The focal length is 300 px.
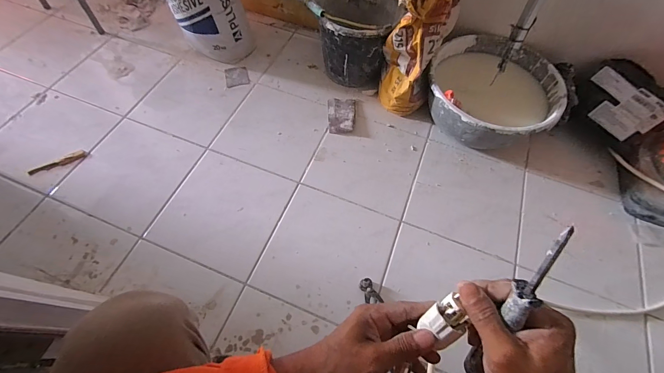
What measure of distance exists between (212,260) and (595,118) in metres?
1.147

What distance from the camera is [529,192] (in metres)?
0.877

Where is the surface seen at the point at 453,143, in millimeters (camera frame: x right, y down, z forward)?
(380, -134, 939)

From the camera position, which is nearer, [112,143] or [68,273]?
[68,273]

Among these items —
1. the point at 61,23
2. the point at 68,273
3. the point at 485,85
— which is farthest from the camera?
the point at 61,23

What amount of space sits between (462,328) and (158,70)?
122.3 centimetres

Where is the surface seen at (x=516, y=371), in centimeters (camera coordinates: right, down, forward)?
(14.3, 14.4, 23.4)

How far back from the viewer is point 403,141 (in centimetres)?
93.9

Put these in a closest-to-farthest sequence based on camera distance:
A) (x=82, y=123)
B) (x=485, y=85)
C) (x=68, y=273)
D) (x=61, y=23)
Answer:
(x=68, y=273), (x=485, y=85), (x=82, y=123), (x=61, y=23)

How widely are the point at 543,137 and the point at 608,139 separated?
0.522ft

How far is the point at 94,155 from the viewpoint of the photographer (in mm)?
893

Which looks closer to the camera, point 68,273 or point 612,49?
point 68,273

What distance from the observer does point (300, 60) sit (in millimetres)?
1105

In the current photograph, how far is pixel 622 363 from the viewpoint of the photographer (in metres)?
0.663

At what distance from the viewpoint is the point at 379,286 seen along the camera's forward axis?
719mm

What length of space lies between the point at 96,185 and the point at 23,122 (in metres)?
0.402

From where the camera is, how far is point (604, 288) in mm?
742

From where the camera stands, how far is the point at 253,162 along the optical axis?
2.897 ft

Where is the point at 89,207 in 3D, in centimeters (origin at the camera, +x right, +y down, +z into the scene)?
(-65.9, 5.8, 81.4)

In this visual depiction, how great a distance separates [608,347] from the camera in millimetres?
676

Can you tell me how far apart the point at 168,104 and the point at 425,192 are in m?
0.868

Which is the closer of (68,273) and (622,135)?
(68,273)

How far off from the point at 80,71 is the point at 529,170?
1565 millimetres
